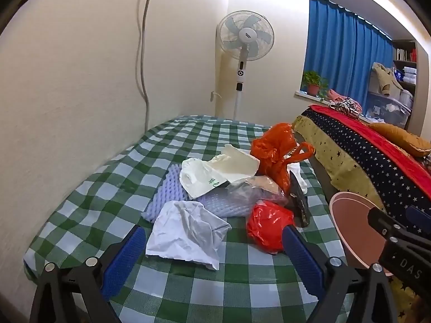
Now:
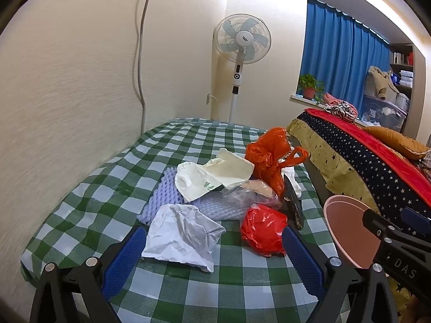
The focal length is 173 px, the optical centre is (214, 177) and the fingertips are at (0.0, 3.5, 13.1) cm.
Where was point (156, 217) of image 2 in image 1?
[160, 214]
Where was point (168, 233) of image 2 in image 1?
[173, 231]
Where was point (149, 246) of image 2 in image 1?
[154, 244]
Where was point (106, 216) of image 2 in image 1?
[109, 214]
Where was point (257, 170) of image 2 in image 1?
[262, 166]
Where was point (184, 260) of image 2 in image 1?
[189, 258]
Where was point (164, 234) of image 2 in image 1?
[168, 231]
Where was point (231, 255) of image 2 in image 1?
[237, 253]
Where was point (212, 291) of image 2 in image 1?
[218, 289]
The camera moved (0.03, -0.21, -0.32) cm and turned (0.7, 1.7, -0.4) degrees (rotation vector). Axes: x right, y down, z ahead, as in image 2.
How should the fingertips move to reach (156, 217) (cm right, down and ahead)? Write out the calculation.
Same point in image 1: (160, 214)
Lens distortion: small
Corrected for the turn = (160, 214) rotated by (-0.7, -1.7, 0.4) degrees = (154, 216)
Shift in x = 154 − 156 = -2 px, too small to triangulate
Depth by eye ≈ 20.0 cm
Right of the camera ≈ -7.1 cm
Down from the camera ≈ 4.9 cm
Offset = (right, down, depth) − fingertips = (-7.1, 4.9, 20.0) − (0.0, 3.5, 13.1) = (-7.1, 1.4, 6.9) cm
Between the fingers? no
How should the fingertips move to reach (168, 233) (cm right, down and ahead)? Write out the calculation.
Same point in image 1: (173, 231)
Lens distortion: small
Corrected for the turn = (173, 231) rotated by (-0.7, -1.7, 0.4) degrees = (167, 233)
Shift in x = 167 − 168 = -1 px, too small to triangulate
Depth by eye ≈ 18.8 cm
Right of the camera ≈ -5.3 cm
Down from the camera ≈ 6.5 cm
Offset = (right, down, depth) − fingertips = (-5.3, 6.5, 18.8) − (0.0, 3.5, 13.1) = (-5.3, 3.0, 5.7) cm
Between the fingers? no
